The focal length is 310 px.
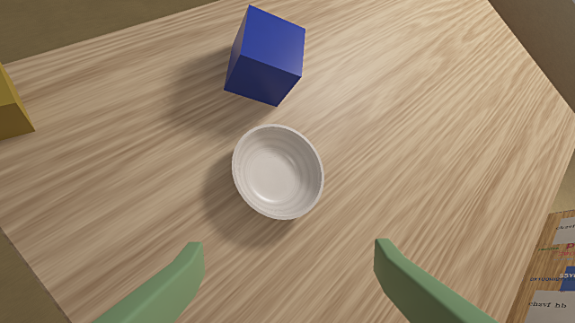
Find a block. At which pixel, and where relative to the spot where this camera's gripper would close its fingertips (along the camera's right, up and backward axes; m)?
[265, 57], offset (-0.020, 0.139, -0.120)

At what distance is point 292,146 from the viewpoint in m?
0.313

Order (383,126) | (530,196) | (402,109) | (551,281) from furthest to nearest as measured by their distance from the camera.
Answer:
1. (551,281)
2. (530,196)
3. (402,109)
4. (383,126)

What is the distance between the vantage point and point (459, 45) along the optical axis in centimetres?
54.1

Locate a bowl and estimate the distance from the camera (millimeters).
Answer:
[278,171], 305 millimeters

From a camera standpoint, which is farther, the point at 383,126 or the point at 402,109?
the point at 402,109

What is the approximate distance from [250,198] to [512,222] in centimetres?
39.4

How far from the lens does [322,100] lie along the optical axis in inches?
14.38

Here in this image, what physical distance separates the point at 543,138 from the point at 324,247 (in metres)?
0.509

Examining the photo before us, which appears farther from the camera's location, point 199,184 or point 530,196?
point 530,196

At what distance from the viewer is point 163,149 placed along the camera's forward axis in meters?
0.270

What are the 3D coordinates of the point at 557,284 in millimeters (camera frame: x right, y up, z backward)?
(531, -243, -610)

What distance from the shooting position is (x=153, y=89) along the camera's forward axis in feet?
0.929

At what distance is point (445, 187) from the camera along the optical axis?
1.329 ft

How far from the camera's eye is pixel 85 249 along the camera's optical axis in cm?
22.3

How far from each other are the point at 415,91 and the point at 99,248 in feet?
1.388

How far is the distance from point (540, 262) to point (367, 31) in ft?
2.131

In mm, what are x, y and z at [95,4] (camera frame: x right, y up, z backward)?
(-649, 530, -1049)

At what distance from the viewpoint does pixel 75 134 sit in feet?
0.803
